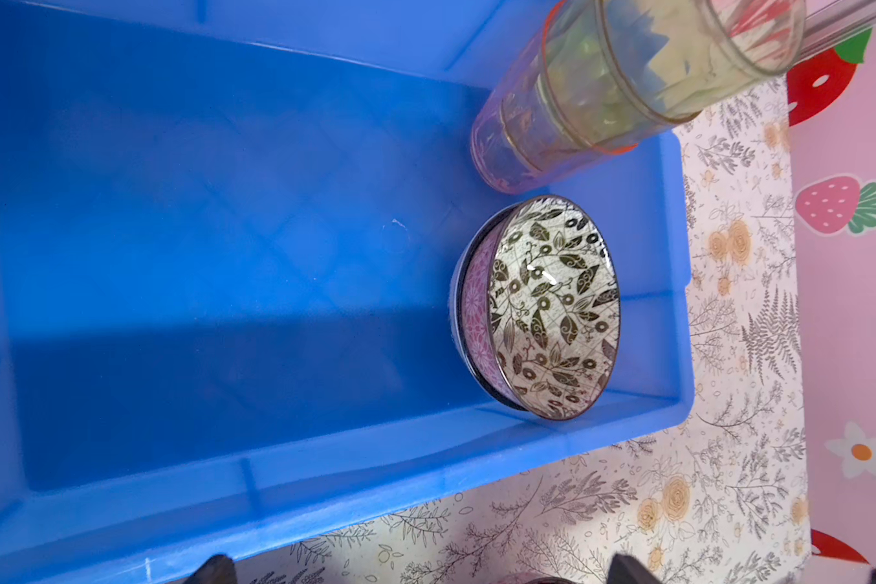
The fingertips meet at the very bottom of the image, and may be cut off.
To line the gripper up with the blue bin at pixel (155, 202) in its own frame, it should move 13.7 centimeters left and 4.2 centimeters up.
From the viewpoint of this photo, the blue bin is 22.6 centimeters away.
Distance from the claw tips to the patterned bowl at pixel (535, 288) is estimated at 22.9 centimeters.
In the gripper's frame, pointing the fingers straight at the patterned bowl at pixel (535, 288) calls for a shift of 7.8 centimeters right and 2.2 centimeters down.
